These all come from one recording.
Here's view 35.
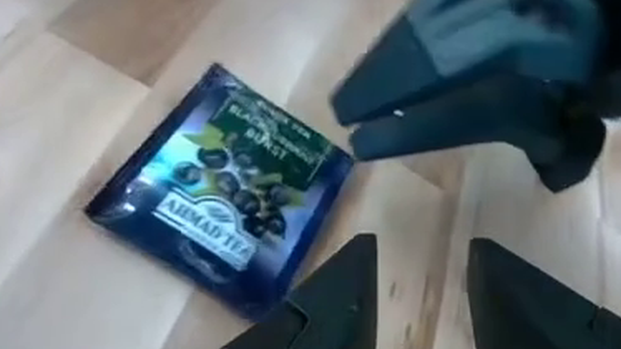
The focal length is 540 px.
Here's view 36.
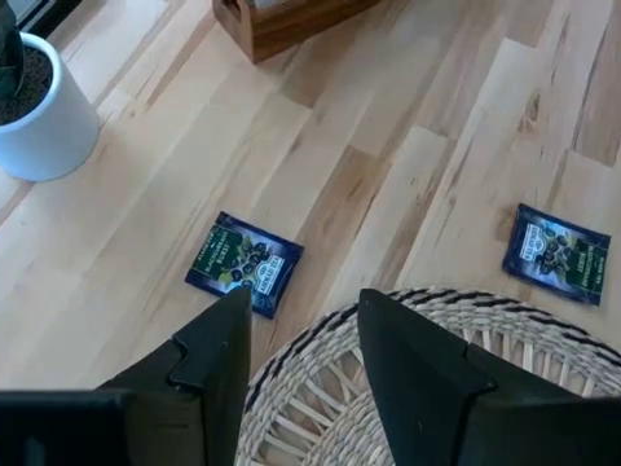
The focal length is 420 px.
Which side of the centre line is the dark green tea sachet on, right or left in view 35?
Left.
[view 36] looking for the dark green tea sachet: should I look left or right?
Right.
